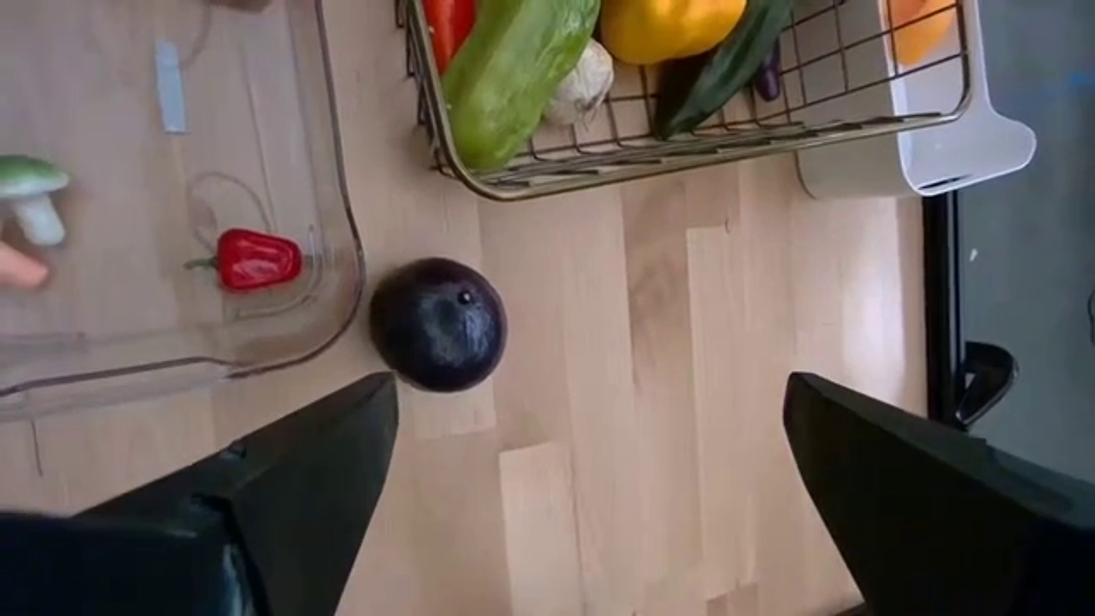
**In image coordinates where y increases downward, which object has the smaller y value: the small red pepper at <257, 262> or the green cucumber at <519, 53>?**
the green cucumber

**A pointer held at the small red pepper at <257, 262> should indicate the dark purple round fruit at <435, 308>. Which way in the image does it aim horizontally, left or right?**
right

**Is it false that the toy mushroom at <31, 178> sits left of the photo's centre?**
no

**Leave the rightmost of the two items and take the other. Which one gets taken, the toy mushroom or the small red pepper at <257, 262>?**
the toy mushroom

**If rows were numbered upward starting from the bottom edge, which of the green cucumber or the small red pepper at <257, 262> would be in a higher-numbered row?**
the green cucumber

